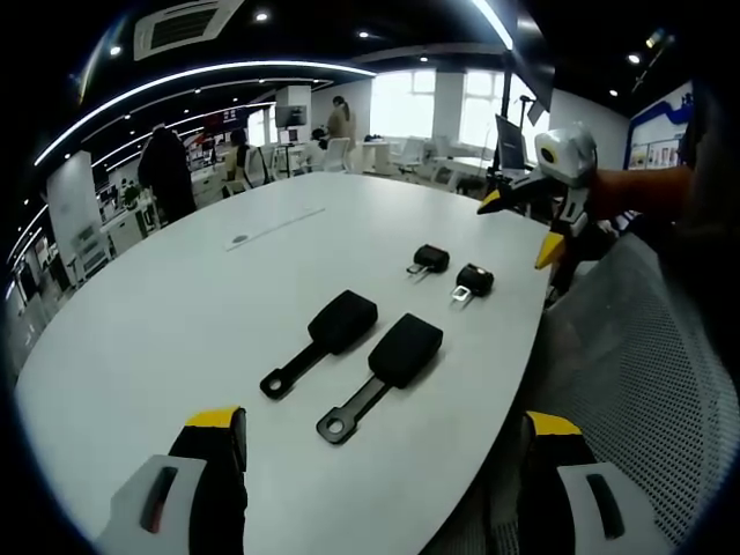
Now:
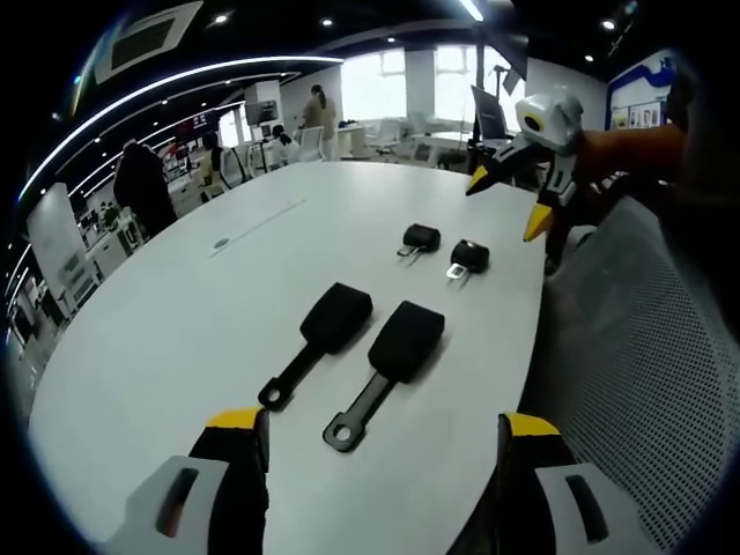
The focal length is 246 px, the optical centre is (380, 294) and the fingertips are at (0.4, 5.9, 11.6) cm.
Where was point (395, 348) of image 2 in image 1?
[393, 355]
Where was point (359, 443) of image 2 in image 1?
[349, 437]
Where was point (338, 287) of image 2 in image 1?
[347, 294]
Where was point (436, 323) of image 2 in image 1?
[435, 337]
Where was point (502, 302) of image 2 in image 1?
[500, 325]
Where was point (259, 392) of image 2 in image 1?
[261, 380]
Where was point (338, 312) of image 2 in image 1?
[345, 317]
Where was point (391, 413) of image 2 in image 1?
[384, 413]
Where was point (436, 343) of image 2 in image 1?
[433, 355]
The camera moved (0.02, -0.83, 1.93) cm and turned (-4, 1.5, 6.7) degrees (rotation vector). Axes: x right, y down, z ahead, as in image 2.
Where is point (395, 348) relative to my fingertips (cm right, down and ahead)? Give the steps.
In image 1: (393, 355)
Lens distortion: small
With the camera's turn undone = (393, 355) rotated by (4, -1.5, -6.7) degrees = (392, 335)
Disparity in y = 335 - 348 = -13 px
Pixels from centre = 335 - 294 = 41 px
Depth = (focal length * move down - pixels from centre * move ahead) / disparity = (246 * (-0.83) - 41 * 1.93) / (-13) = (-204.18 - 79.13) / (-13) = -283.31 / (-13) = 21.8 cm
Right of the camera = (x - centre x) * depth / focal length = (395 - 380) * 21.8 / 246 = 1.3 cm
Down from the camera = (y - centre y) * depth / focal length = (348 - 294) * 21.8 / 246 = 4.8 cm
From the fingertips = (right, down, depth) - fingertips = (1.3, 4.8, 21.8) - (0.4, 5.9, 11.6) = (0.9, -1.1, 10.2) cm
Between the fingers? no
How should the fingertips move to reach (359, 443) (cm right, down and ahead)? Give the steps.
In image 1: (349, 437)
Lens distortion: noticeable, but triangulation still works here
With the camera's turn undone = (349, 437) rotated by (4, -1.5, -6.7) degrees = (359, 418)
Disparity in y = 418 - 443 = -25 px
Pixels from centre = 418 - 294 = 124 px
Depth = (focal length * move down - pixels from centre * move ahead) / disparity = (246 * (-0.83) - 124 * 1.93) / (-25) = (-204.18 - 239.32) / (-25) = -443.5 / (-25) = 17.7 cm
Right of the camera: about -1.8 cm
Down from the camera: about 12.4 cm
From the fingertips = (right, down, depth) - fingertips = (-1.8, 12.4, 17.7) - (0.4, 5.9, 11.6) = (-2.2, 6.5, 6.1) cm
Between the fingers? no
